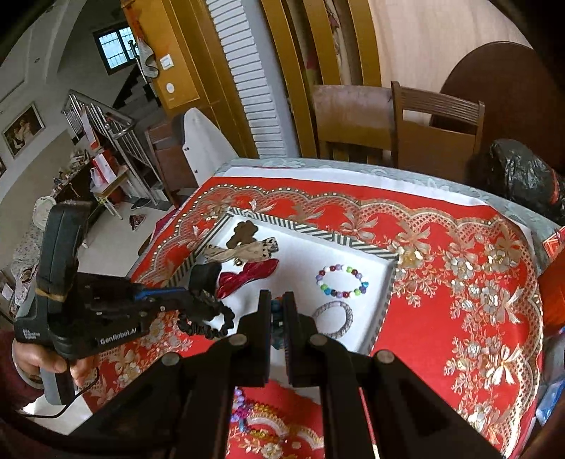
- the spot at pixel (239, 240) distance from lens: 40 cm.
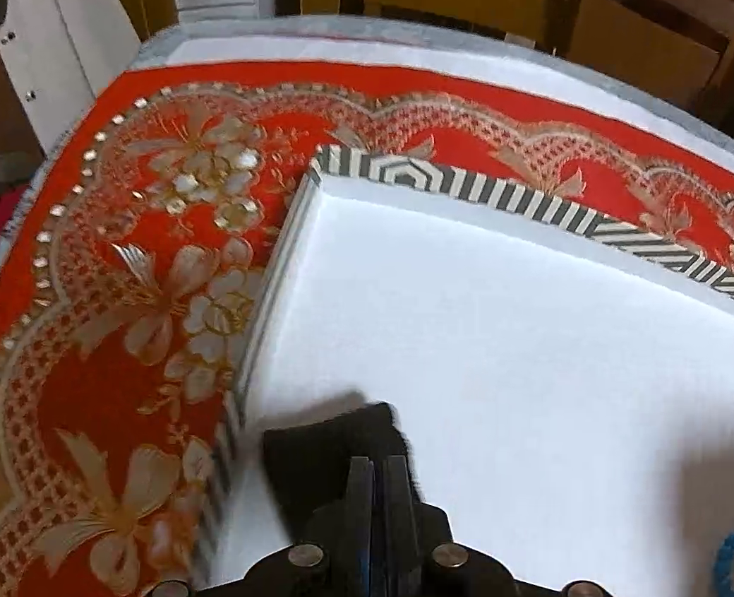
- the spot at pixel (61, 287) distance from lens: 20 cm.
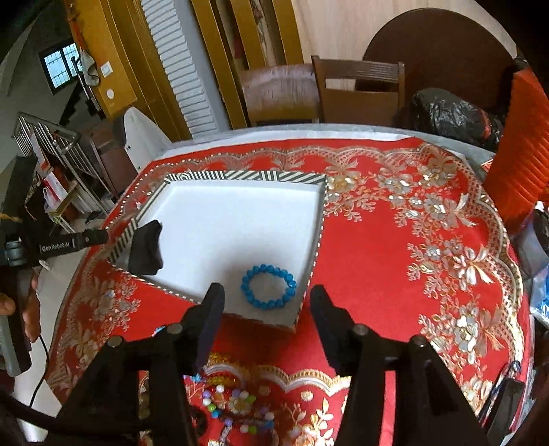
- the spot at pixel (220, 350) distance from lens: 21 cm.
